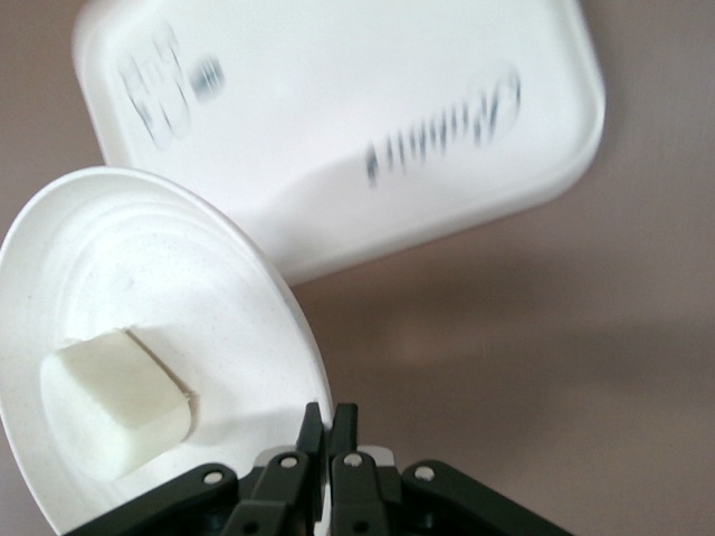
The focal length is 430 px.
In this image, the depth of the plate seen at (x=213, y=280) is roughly 175 mm.
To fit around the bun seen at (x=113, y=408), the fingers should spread 56 mm.
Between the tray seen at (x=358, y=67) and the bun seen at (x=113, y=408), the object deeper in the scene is the tray.
